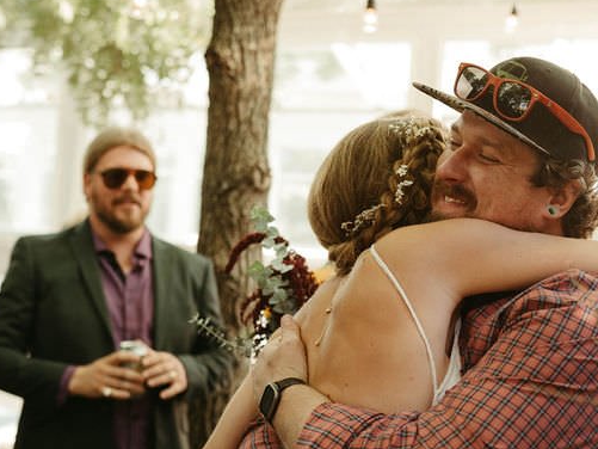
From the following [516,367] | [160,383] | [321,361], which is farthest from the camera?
[160,383]

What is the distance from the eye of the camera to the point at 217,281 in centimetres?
440

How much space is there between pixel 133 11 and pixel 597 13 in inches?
136

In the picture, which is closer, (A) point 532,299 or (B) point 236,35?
(A) point 532,299

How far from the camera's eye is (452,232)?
1.62 m

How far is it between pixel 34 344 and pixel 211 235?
836 mm

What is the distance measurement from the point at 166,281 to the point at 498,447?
9.08 ft

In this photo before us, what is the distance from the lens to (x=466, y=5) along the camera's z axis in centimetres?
729

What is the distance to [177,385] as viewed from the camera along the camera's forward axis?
3.75 meters

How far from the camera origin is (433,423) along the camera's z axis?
4.79 feet

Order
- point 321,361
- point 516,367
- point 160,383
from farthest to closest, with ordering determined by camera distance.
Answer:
point 160,383
point 321,361
point 516,367

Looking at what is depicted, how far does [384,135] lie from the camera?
6.36ft

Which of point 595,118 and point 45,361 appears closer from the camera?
point 595,118

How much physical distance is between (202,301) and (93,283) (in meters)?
0.42

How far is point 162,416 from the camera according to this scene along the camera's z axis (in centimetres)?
384

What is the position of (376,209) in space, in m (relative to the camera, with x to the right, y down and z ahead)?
(0.14, -0.03, 1.85)

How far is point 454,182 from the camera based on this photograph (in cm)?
171

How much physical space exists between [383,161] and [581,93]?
1.31 feet

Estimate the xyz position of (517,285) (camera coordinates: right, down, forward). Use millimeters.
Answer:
(339, 96, 1586)

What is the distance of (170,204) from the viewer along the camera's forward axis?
31.6 feet

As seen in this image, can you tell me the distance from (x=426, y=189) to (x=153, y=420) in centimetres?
225

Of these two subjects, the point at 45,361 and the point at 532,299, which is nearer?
the point at 532,299

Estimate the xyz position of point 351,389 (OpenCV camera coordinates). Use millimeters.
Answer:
(83, 260, 1629)
